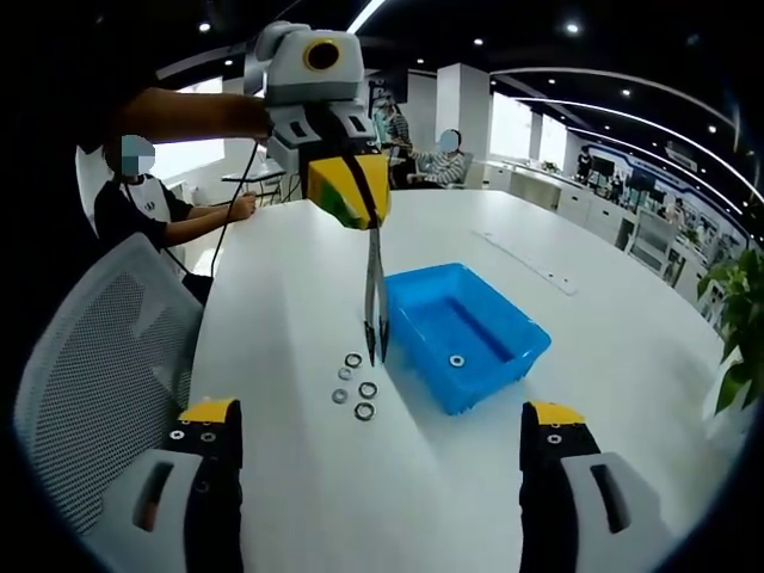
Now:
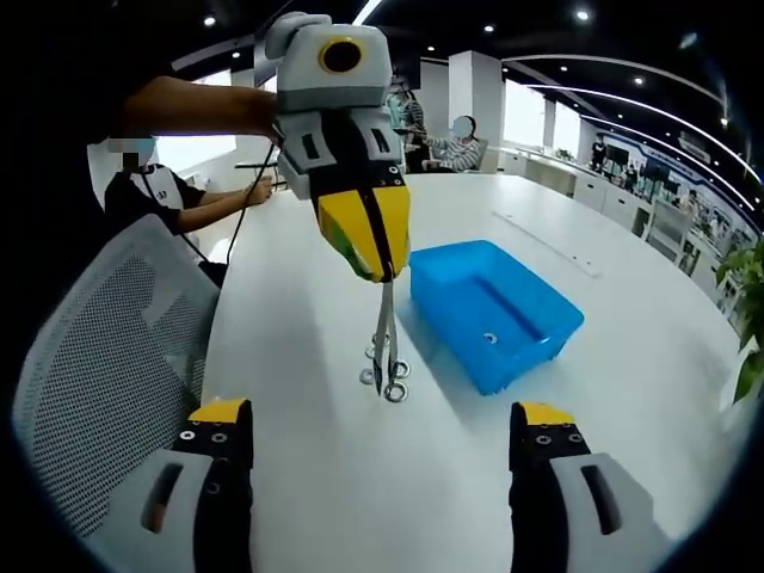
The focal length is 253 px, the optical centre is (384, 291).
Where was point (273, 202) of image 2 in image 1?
[256, 217]
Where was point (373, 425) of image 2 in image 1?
[343, 441]
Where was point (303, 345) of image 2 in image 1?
[281, 365]
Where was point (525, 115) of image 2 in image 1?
[512, 128]
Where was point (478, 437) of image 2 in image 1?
[441, 454]
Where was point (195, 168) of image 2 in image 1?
[184, 176]
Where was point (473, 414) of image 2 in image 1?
[440, 433]
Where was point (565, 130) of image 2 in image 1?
[551, 143]
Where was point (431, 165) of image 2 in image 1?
[416, 179]
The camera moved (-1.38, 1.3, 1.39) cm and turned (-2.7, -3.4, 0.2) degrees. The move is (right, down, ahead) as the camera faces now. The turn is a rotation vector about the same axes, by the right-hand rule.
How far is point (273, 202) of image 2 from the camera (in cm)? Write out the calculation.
In image 1: (256, 217)
Lens distortion: too large to triangulate
Depth ≈ 65.8 cm
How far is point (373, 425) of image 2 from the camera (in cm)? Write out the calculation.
In image 1: (343, 441)
Lens distortion: too large to triangulate
Depth ≈ 17.2 cm
